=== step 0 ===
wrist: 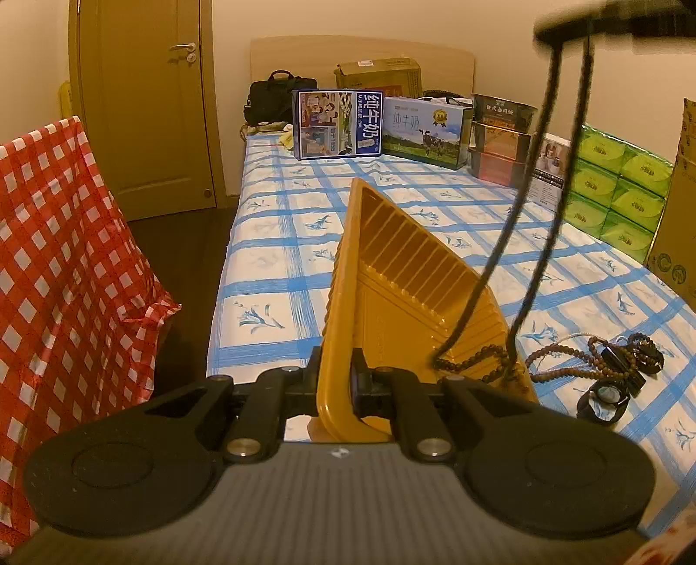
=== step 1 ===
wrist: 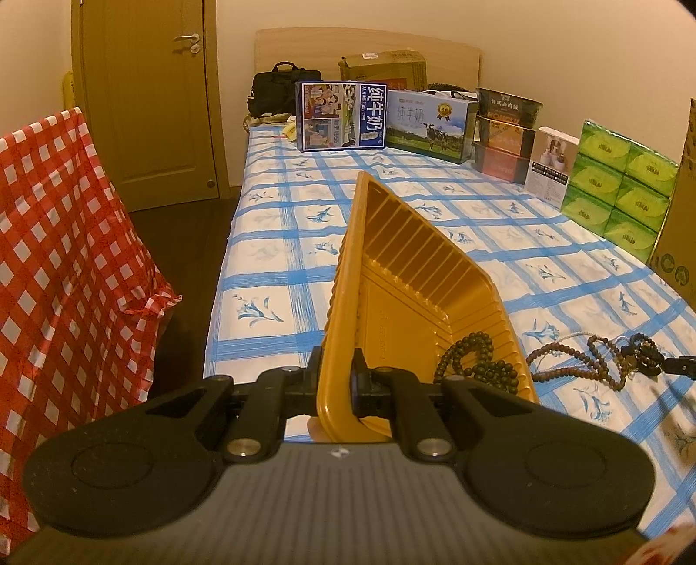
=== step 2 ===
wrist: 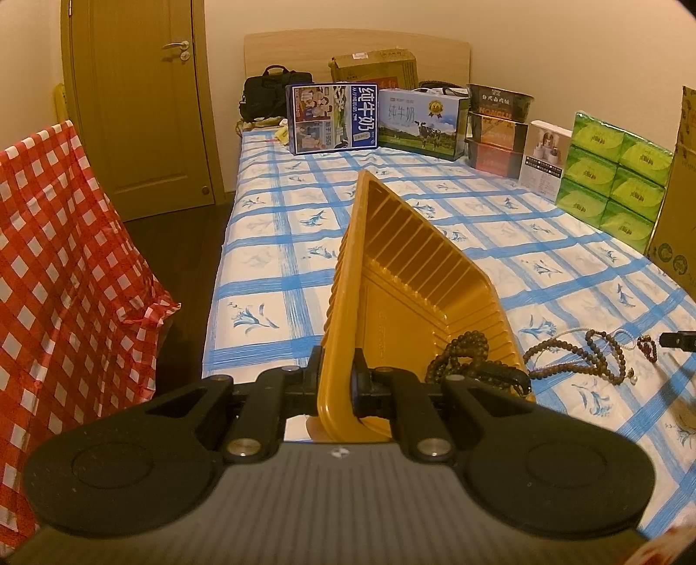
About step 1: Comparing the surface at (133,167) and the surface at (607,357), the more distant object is the surface at (133,167).
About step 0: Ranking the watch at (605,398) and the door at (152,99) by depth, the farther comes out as the door.
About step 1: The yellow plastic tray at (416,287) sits 36 cm from the camera.
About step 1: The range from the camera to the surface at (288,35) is 138 cm.
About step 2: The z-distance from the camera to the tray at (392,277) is 35 cm.
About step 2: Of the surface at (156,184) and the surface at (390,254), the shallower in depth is the surface at (390,254).
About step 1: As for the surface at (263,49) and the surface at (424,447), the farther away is the surface at (263,49).
